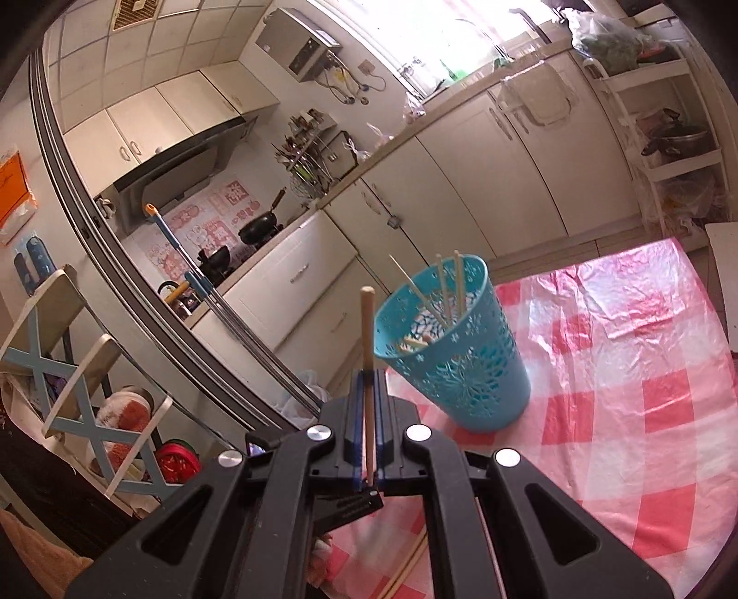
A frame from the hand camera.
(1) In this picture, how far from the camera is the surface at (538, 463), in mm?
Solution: 198 mm
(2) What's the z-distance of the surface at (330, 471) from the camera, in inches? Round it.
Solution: 3 in
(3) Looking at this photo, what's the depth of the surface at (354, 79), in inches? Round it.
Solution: 52 in
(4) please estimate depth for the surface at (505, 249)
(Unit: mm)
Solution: 1163 mm
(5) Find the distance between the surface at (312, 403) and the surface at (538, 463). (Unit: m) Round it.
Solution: 0.69 m
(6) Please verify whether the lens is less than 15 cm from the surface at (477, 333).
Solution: no
